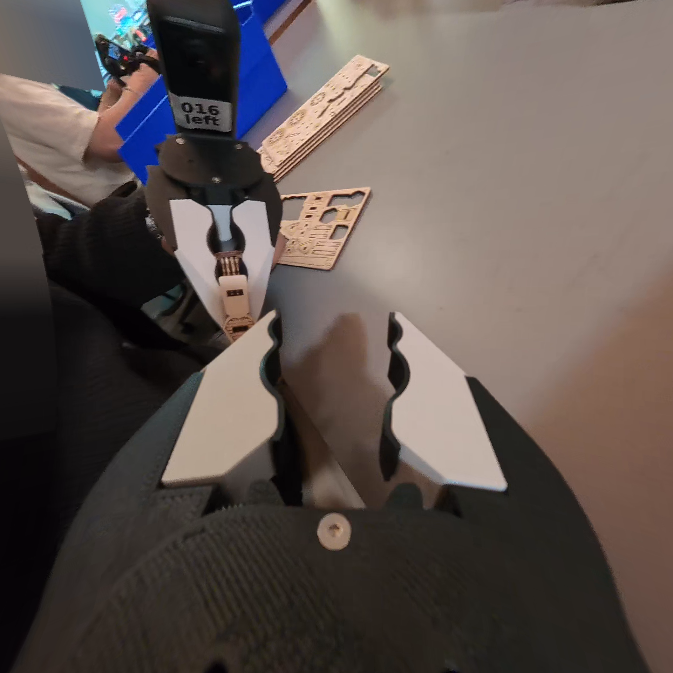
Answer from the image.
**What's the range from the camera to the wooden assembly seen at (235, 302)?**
roughly 16.8 centimetres

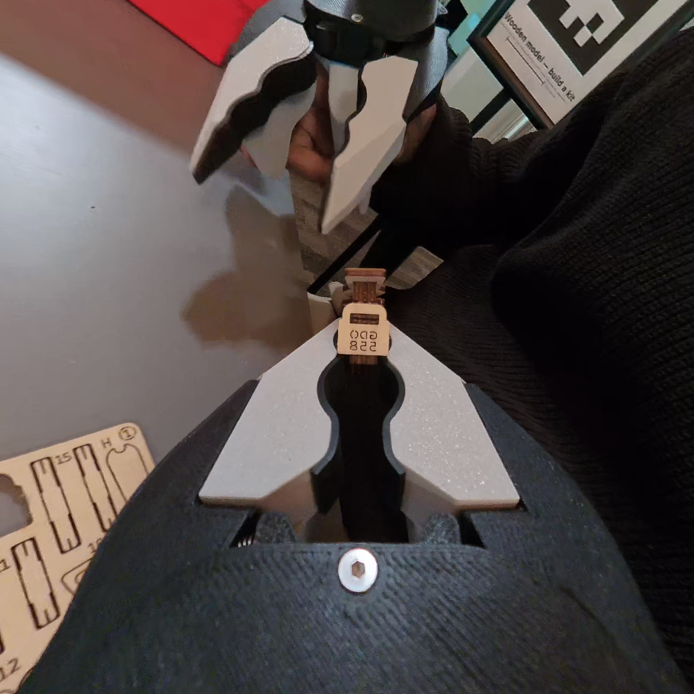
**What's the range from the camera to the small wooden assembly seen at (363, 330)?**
roughly 10.8 centimetres

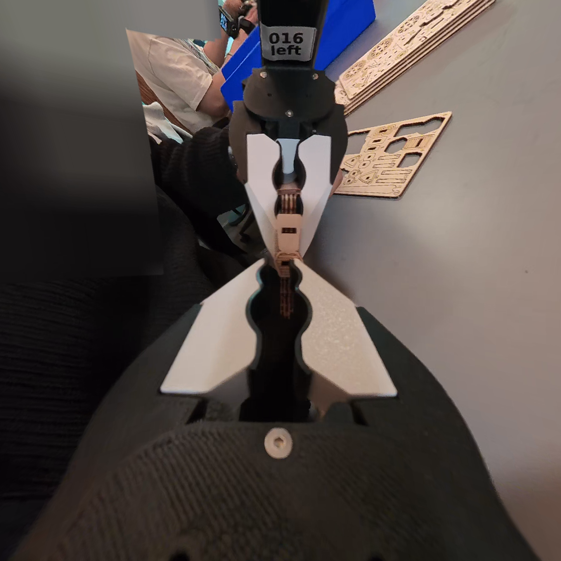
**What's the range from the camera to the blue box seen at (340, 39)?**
roughly 40.5 centimetres

